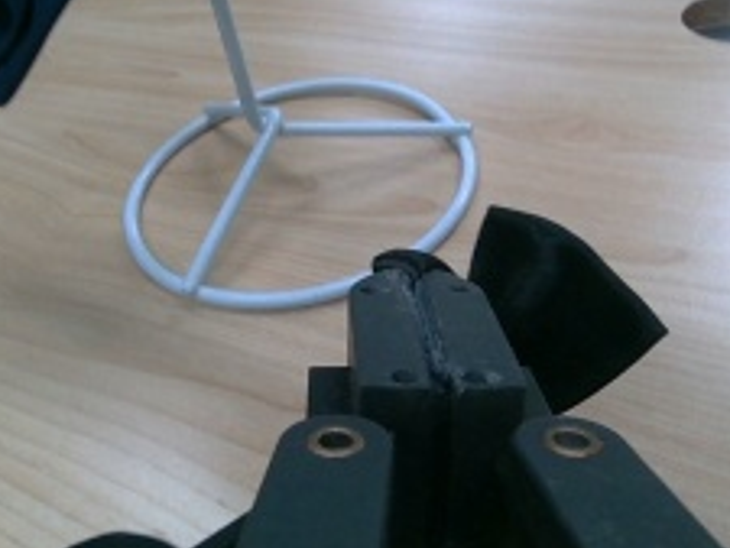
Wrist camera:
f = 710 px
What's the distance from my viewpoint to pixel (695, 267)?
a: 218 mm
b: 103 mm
a
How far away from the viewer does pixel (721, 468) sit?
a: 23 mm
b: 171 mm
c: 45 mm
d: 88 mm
b
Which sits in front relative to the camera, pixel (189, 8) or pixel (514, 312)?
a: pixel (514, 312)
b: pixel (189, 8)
a
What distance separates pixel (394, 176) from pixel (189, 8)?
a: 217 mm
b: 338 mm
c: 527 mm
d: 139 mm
a
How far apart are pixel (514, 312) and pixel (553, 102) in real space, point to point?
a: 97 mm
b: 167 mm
b
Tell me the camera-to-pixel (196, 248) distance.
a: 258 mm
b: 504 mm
a
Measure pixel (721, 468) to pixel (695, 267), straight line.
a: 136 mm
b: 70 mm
b
